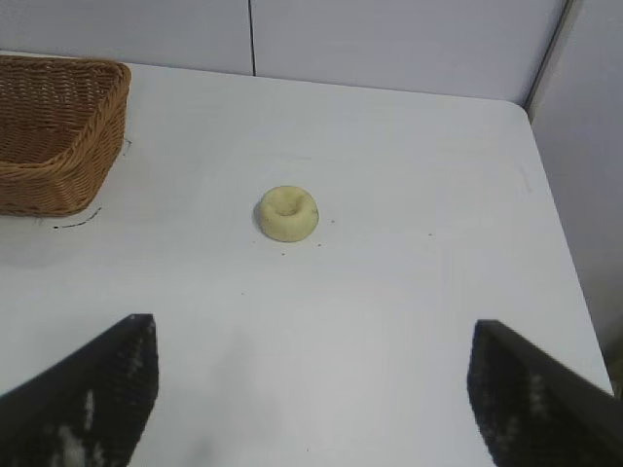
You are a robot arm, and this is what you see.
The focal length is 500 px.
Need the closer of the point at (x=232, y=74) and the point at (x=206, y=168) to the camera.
The point at (x=206, y=168).
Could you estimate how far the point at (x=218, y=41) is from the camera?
About 68.9 centimetres.
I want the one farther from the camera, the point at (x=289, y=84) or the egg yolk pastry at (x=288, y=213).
The point at (x=289, y=84).
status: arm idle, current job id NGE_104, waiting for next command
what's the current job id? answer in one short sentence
the current job id is NGE_104.
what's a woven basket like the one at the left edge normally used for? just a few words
holding or carrying things
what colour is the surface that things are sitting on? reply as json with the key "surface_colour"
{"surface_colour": "white"}
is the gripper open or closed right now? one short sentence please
the gripper is open.
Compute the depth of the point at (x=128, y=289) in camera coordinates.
About 44.2 centimetres.
